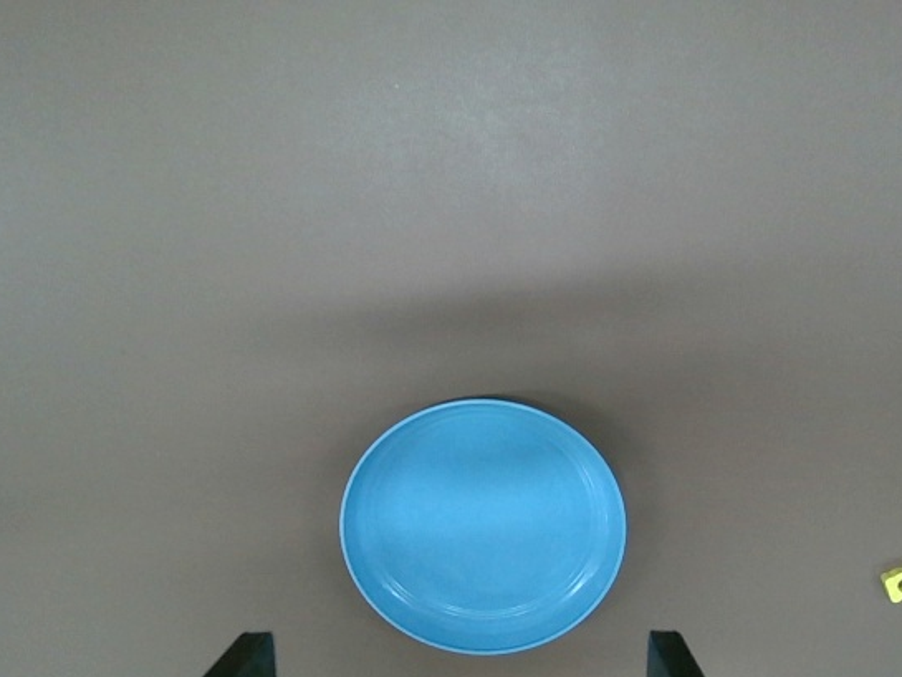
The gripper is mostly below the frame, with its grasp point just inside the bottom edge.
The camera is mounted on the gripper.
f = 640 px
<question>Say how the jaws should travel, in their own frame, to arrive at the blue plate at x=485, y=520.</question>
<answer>left 3 millimetres, down 47 millimetres, forward 294 millimetres</answer>
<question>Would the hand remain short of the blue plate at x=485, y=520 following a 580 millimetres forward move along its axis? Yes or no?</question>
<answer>no</answer>
